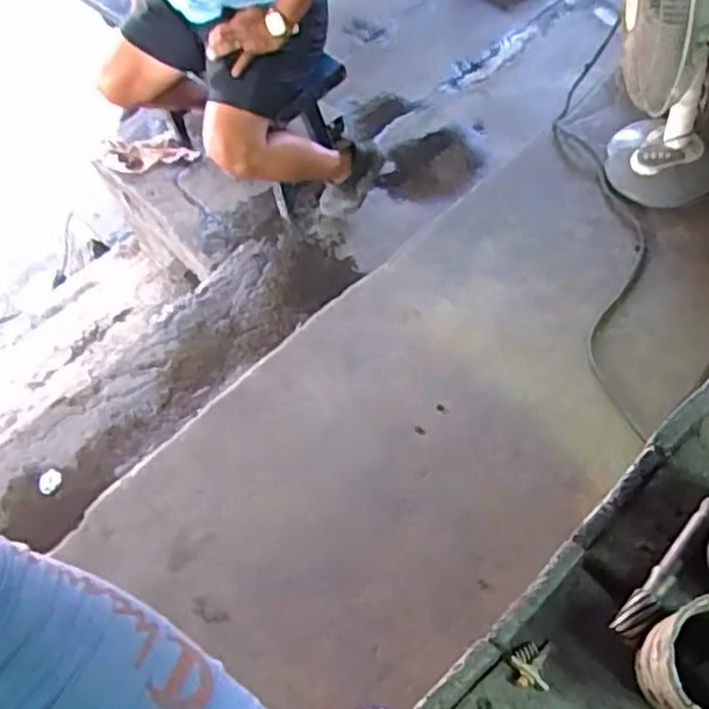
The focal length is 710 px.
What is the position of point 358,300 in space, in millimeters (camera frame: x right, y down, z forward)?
(18, -118, 1680)

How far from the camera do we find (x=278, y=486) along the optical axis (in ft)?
4.91

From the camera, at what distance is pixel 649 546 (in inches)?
18.13

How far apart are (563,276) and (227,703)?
1.49 meters

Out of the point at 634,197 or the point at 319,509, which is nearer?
the point at 319,509

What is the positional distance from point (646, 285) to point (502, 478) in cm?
59.9

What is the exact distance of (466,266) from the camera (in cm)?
169.8

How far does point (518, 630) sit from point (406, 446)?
41.30 inches

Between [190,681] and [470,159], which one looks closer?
[190,681]

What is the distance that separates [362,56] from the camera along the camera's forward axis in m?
2.63

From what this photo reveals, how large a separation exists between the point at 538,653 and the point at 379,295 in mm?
1269

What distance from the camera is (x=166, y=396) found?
6.523ft

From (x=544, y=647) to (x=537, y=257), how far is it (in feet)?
4.49

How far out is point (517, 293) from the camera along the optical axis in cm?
166.1

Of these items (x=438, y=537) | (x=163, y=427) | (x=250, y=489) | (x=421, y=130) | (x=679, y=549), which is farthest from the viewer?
(x=421, y=130)

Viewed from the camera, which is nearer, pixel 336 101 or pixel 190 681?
pixel 190 681

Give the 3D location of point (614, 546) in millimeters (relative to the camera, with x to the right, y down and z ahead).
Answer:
(183, 136, 469)

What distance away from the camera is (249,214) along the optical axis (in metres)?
2.34

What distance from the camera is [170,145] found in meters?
2.53

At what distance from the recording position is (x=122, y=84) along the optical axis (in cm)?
213.8

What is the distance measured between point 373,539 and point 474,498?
0.715 ft

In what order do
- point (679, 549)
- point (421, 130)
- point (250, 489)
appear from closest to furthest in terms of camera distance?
point (679, 549)
point (250, 489)
point (421, 130)

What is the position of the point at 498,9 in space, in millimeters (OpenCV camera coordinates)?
(514, -1187, 2569)
